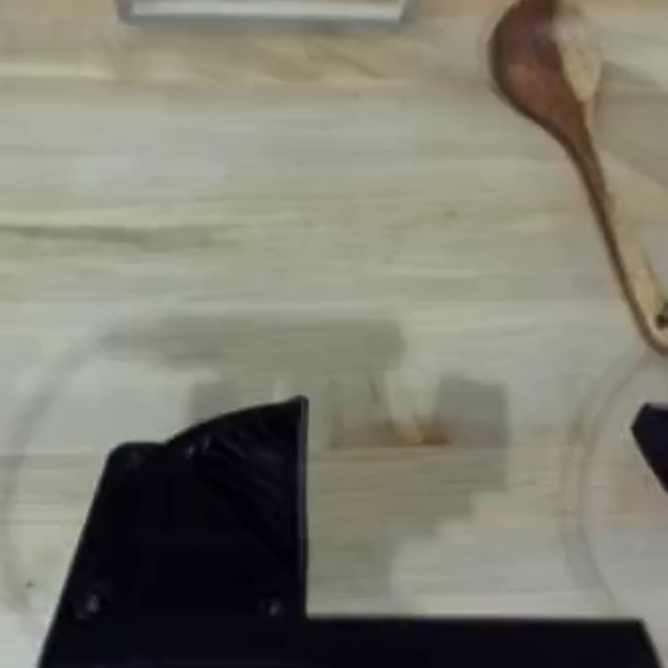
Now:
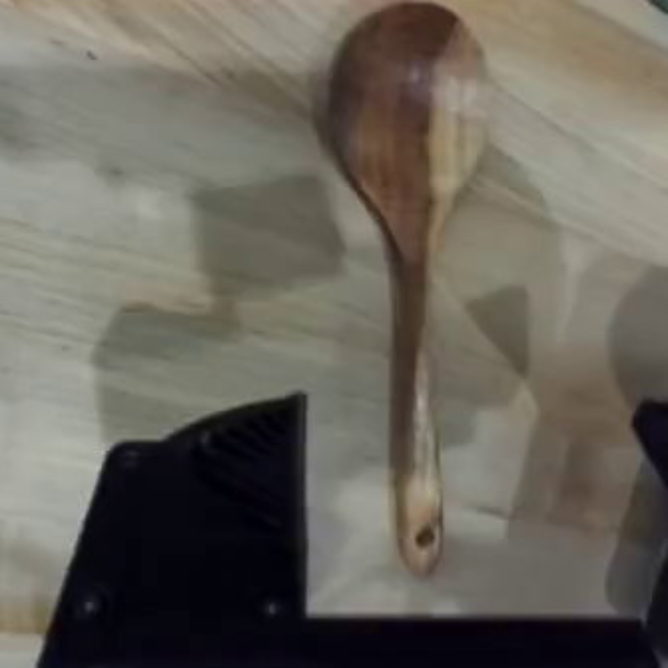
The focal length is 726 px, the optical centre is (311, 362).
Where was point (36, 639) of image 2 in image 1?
[427, 446]
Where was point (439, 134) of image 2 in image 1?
[569, 64]
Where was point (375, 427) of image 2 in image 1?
[598, 261]
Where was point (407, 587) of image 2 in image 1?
[664, 368]
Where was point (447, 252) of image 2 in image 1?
[603, 135]
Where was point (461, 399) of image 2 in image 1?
[653, 226]
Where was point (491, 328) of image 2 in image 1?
[654, 174]
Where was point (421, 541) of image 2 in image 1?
[659, 325]
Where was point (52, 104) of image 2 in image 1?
[346, 127]
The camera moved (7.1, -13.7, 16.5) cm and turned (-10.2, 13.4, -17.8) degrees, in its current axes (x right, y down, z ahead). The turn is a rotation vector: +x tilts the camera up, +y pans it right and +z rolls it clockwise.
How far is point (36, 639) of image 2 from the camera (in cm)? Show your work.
Match in image 1: (427, 446)
Lens distortion: small
With the camera's turn undone = (427, 446) rotated by (10.2, -13.4, 17.8) degrees = (247, 322)
Disparity in y = 322 - 639 = -317 px
Pixels from centre = 322 - 362 = -40 px
Depth = (focal length · move down - pixels from centre · move ahead) / disparity = (726 · (-13.7) - (-40) · 16.5) / (-317) = (-9946.2 - (-660)) / (-317) = -9286.2 / (-317) = 29.3 cm
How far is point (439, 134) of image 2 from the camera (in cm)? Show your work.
Match in image 1: (569, 64)
Lens distortion: small
With the camera's turn undone = (569, 64) rotated by (10.2, -13.4, 17.8) degrees = (502, 1)
Disparity in y = 1 - 134 = -133 px
Pixels from centre = 1 - 362 = -361 px
Depth = (focal length · move down - pixels from centre · move ahead) / disparity = (726 · (-13.7) - (-361) · 16.5) / (-133) = (-9946.2 - (-5956.5)) / (-133) = -3989.7 / (-133) = 30.0 cm
